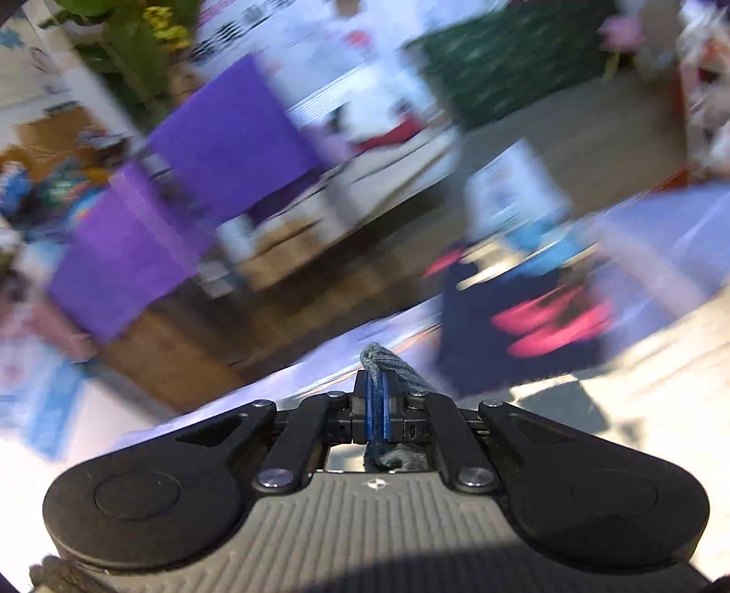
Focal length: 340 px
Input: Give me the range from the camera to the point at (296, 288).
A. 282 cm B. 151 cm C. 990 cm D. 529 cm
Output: B.
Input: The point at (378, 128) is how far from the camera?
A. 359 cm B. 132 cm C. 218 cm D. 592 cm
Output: B.
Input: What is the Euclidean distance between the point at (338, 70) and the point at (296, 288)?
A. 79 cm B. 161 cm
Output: B.
